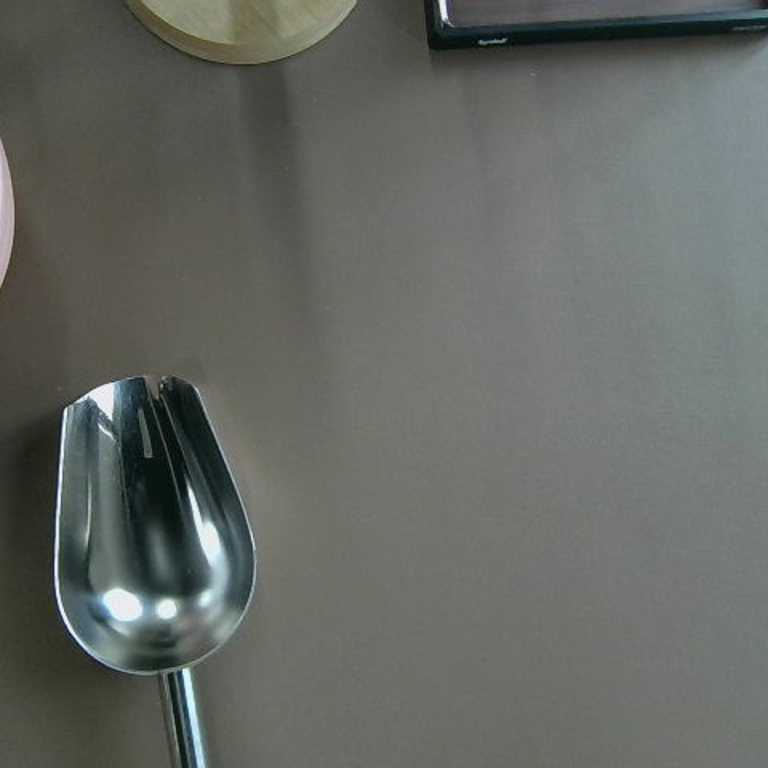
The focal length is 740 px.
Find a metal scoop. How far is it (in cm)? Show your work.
Position in the image: (152, 532)
Edges: (55, 572), (253, 572)
Size in the image = 253 - 55 = 198 px
Real size ~ 9.7 cm
Distance = focal length * real size / size in the image = 740 * 9.7 / 198 = 36.3 cm
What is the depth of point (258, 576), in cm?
40.0
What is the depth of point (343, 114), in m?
0.412
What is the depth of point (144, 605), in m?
0.372
